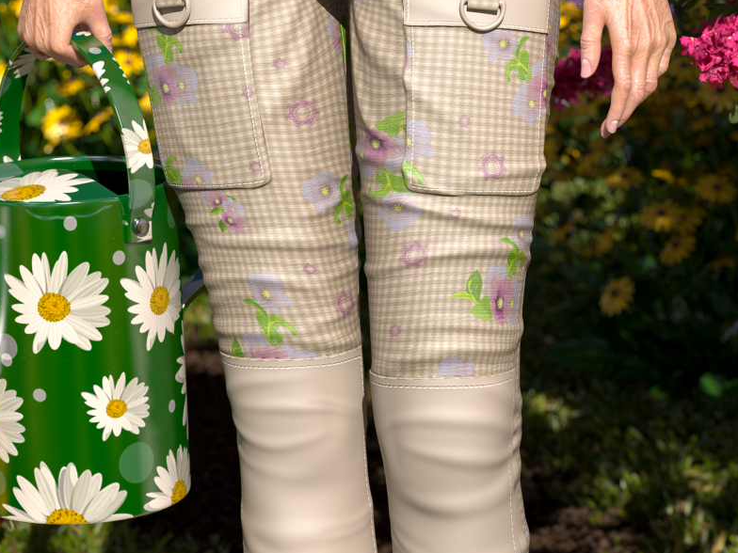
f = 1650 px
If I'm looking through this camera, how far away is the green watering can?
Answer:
4.8 feet
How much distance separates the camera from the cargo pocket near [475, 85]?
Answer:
4.1 feet
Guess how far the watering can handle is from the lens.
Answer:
4.7 feet
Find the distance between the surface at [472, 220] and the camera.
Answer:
4.2 feet
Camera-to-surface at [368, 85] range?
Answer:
4.2 feet
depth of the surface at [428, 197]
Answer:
4.2 feet
